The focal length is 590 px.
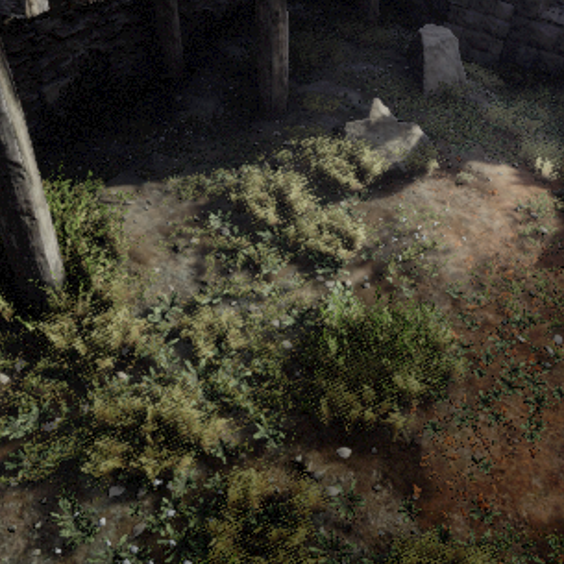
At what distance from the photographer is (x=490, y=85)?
37.0 feet

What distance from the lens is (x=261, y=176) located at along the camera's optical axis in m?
7.70

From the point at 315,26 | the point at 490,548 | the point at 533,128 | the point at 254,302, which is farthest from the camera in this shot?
the point at 315,26

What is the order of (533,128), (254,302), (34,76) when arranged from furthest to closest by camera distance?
(533,128) → (34,76) → (254,302)

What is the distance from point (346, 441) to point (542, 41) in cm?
1105

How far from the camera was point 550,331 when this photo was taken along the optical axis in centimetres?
595

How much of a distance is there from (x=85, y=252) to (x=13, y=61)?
2.70 metres

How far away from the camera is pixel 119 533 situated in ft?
14.7

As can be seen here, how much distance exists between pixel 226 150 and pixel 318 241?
246cm

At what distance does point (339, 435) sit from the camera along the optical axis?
516 cm

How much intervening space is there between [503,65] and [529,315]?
8.65 m

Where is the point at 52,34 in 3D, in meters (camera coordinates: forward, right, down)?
(8.18, -2.74, -2.96)

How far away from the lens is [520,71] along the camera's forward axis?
12490 millimetres

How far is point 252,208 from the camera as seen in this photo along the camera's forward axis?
24.4 feet

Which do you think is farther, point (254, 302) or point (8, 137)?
point (254, 302)

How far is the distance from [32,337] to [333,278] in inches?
122

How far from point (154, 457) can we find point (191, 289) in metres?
2.18

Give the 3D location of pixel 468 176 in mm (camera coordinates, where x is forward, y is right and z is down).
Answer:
(8075, 2574, -1389)

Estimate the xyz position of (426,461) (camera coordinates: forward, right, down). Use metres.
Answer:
(4.89, 1.27, 1.58)

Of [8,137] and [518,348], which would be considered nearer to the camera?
[8,137]

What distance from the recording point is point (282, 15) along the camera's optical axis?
8.51 m

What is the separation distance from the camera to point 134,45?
9552mm

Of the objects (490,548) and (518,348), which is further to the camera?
(518,348)
